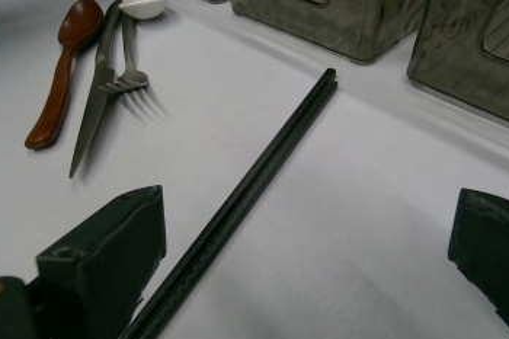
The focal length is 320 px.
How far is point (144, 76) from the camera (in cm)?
22.8
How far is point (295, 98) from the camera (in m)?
0.200
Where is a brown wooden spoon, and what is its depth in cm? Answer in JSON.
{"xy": [83, 22], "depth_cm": 26.6}
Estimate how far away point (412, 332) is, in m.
0.110
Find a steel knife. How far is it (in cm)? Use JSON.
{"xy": [103, 72], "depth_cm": 23.1}
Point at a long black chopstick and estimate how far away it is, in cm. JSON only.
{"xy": [266, 165], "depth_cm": 16.4}
